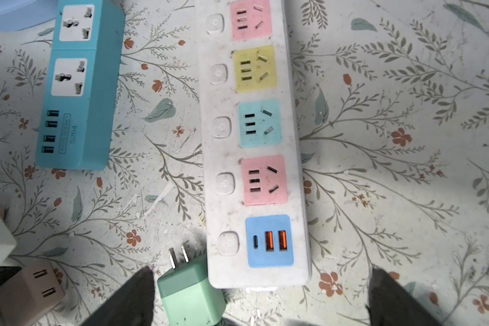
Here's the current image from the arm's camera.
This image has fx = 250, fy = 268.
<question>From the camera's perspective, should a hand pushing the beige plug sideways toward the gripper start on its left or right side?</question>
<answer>left</answer>
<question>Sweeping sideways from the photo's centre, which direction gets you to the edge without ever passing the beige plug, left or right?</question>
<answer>right</answer>
